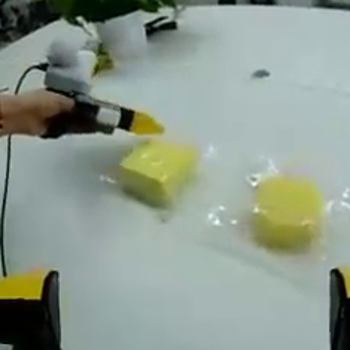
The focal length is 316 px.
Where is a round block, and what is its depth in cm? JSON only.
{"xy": [286, 209], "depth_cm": 31.0}
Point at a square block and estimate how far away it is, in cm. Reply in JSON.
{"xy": [158, 170], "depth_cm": 39.3}
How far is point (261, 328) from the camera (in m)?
0.244
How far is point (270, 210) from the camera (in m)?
0.315
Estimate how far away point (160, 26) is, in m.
1.053
